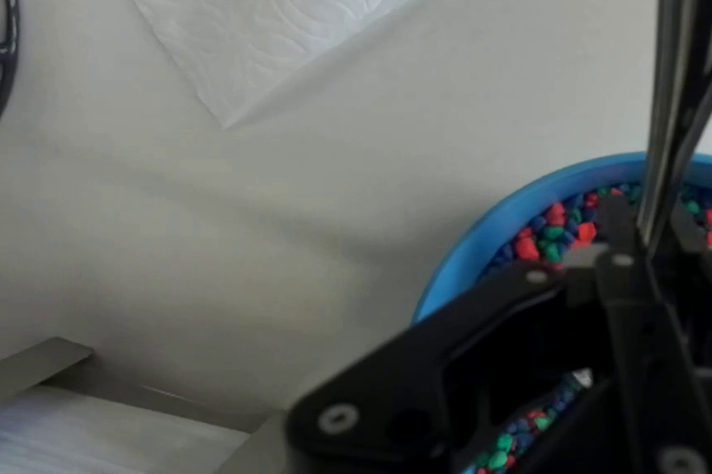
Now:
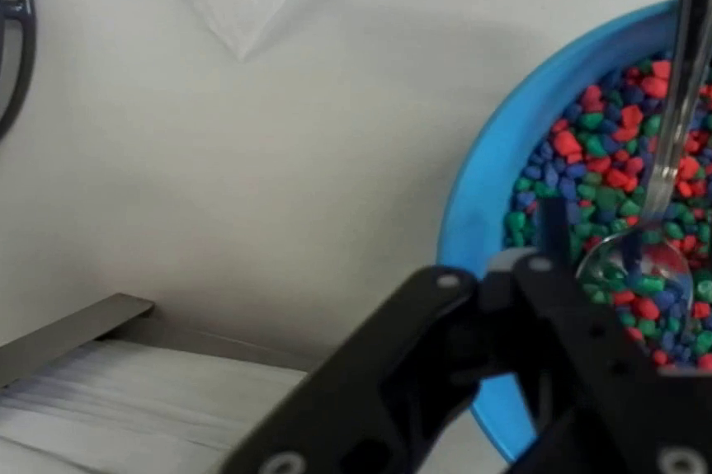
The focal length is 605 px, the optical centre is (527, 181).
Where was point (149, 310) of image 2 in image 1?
[88, 357]
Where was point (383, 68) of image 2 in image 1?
[363, 154]
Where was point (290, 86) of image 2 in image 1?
[271, 158]
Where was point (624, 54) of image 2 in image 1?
[592, 183]
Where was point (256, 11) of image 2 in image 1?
[249, 87]
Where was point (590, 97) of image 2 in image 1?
[554, 212]
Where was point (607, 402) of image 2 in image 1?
on the gripper
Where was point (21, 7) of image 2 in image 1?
[7, 49]
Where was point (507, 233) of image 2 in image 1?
hidden
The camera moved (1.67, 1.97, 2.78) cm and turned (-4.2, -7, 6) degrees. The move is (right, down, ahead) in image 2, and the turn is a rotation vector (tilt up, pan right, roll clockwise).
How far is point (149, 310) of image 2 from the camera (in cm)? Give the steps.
In image 1: (88, 357)
Lens distortion: small
Corrected for the turn = (88, 357) rotated by (4.2, 7, -6) degrees = (215, 336)
Parallax in x = 215 - 149 = 66 px
Pixels from centre = 215 - 527 = -312 px
Depth = (focal length * move right - pixels from centre * move ahead) / parallax = (605 * 1.67 - (-312) * 2.78) / 66 = (1010.35 - (-867.36)) / 66 = 1877.71 / 66 = 28.5 cm
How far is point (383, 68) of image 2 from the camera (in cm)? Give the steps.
In image 1: (363, 154)
Lens distortion: small
Corrected for the turn = (363, 154) rotated by (4.2, 7, -6) degrees = (435, 124)
Parallax in y = 124 - 68 = 56 px
Pixels from centre = 124 - 181 = -57 px
Depth = (focal length * move down - pixels from centre * move ahead) / parallax = (605 * 1.97 - (-57) * 2.78) / 56 = (1191.85 - (-158.46)) / 56 = 1350.31 / 56 = 24.1 cm
